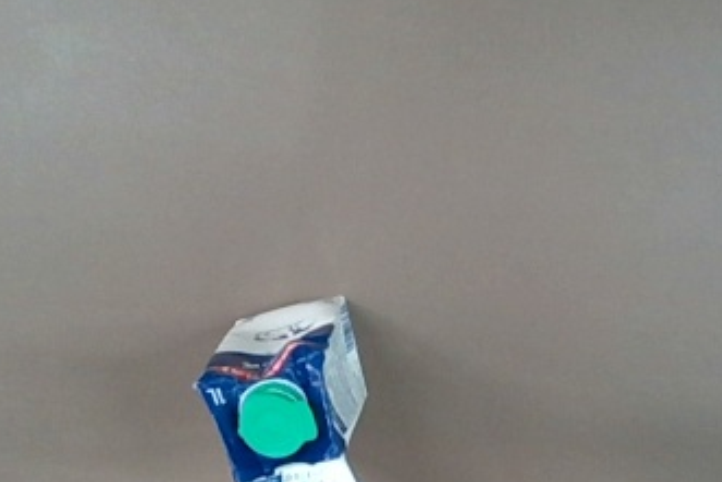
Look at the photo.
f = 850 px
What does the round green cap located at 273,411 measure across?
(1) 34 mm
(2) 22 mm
1
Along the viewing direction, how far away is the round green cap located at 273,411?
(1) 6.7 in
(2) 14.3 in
2
